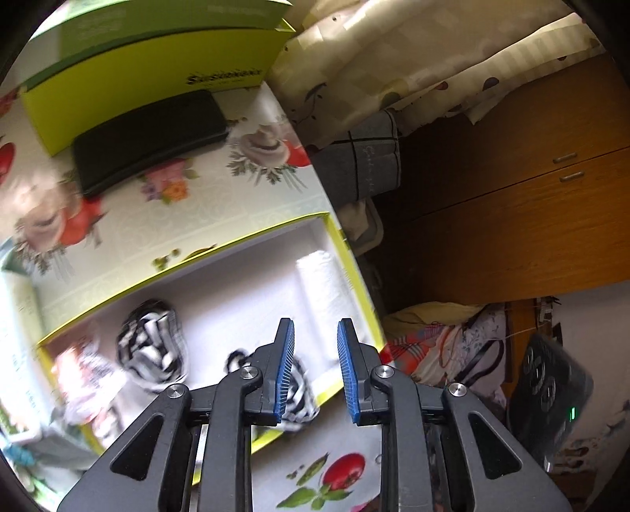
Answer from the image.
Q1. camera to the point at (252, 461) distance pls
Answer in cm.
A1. about 17.5 centimeters

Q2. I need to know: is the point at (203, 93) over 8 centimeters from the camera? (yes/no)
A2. yes

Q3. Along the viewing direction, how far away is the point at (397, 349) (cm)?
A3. about 78.5 centimeters

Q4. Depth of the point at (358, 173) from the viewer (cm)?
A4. about 54.3 centimeters

